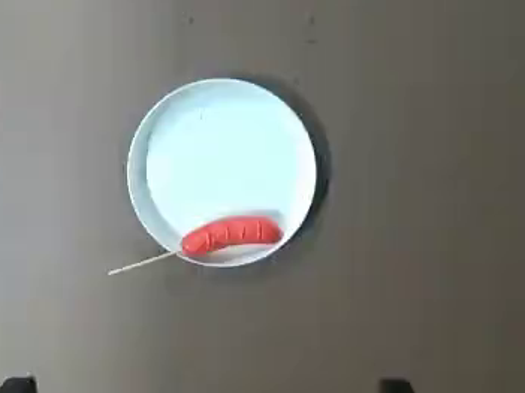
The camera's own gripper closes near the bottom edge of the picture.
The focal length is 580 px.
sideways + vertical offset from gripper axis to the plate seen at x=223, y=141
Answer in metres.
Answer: Move 0.014 metres to the left and 0.046 metres up.
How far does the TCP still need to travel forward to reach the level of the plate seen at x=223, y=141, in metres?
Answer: Around 0.429 metres to go.
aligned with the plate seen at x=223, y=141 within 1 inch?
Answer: no
